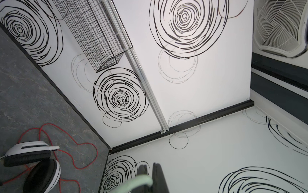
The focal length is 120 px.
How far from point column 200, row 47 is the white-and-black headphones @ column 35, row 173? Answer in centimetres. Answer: 77.5 centimetres.
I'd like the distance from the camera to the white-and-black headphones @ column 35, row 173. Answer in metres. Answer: 0.362 metres.
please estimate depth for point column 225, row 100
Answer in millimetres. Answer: 737 millimetres.
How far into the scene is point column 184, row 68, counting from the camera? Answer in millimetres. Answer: 626 millimetres.
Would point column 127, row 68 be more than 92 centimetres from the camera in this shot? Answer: No.
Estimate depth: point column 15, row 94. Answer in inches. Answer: 16.0 inches.
